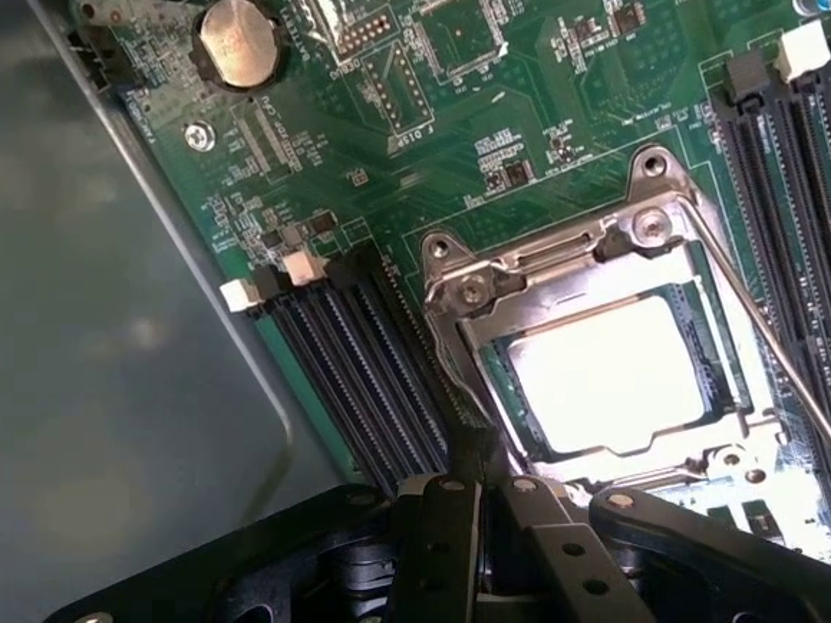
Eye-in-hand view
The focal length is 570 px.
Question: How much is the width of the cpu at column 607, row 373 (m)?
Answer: 0.043 metres

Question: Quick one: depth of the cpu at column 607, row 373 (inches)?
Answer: 5.7 inches

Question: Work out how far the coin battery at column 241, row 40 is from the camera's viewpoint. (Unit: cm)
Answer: 13.3 centimetres

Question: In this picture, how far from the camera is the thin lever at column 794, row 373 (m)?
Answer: 0.139 metres

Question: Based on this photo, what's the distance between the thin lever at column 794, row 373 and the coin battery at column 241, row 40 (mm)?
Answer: 157 millimetres

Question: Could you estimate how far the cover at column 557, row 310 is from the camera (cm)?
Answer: 14.2 centimetres

